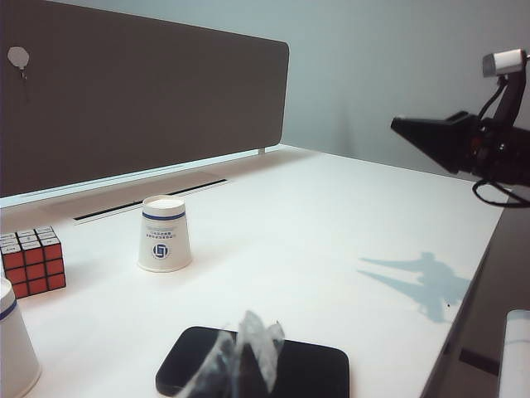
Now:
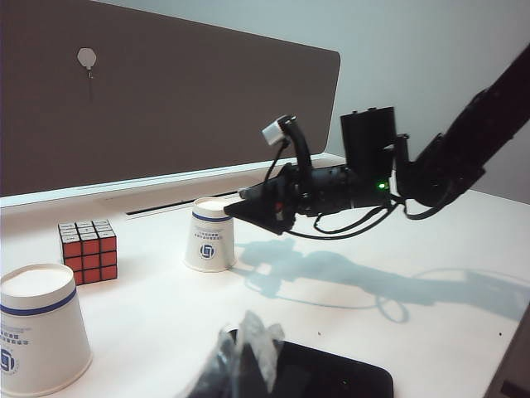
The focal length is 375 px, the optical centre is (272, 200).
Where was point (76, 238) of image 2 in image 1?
[17, 248]
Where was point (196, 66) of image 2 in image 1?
[139, 62]
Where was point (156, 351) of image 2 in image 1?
[109, 357]
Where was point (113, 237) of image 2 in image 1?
[58, 244]
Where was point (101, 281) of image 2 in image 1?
[48, 291]
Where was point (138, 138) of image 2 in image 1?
[82, 139]
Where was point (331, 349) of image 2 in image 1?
[289, 336]
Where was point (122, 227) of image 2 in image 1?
[69, 233]
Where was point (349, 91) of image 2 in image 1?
[300, 82]
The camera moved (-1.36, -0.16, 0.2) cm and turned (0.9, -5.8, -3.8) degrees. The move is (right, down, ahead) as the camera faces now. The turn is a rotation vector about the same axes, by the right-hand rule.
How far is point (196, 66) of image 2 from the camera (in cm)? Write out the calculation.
Same point in image 1: (139, 62)
Lens distortion: small
Corrected for the turn = (139, 62) rotated by (-0.9, 5.8, 3.8) degrees = (190, 66)
Parallax in x = 190 - 196 = -6 px, too small to triangulate
Estimated depth ~ 80.8 cm
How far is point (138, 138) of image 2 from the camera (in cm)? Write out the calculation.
Same point in image 1: (82, 139)
Lens distortion: small
Corrected for the turn = (82, 139) rotated by (-0.9, 5.8, 3.8) degrees = (132, 137)
Parallax in x = 132 - 138 = -6 px, too small to triangulate
Estimated depth ~ 76.3 cm
